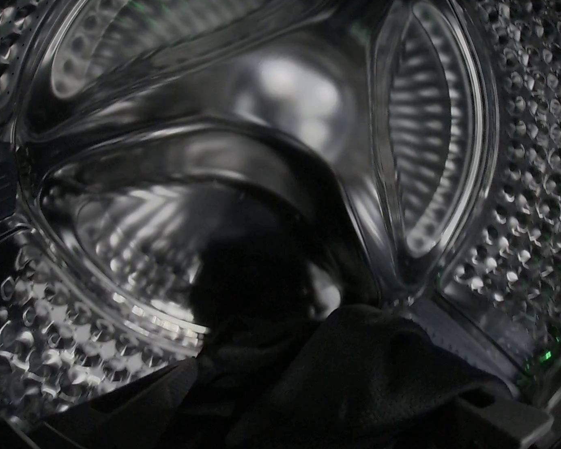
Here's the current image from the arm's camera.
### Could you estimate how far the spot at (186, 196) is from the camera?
0.152 m

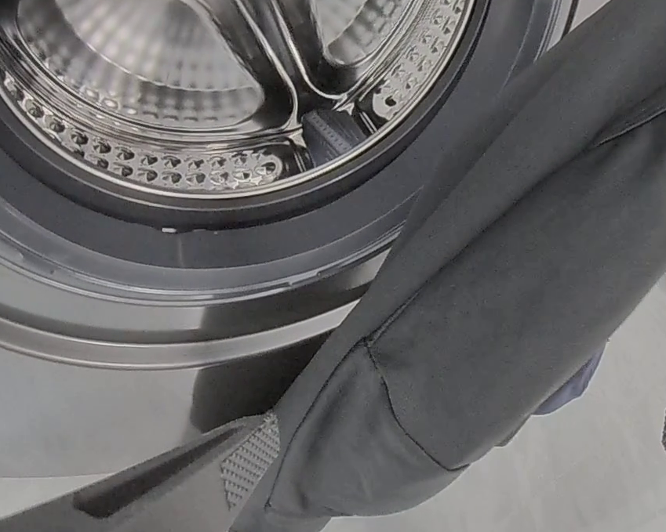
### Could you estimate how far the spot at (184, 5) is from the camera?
0.376 m

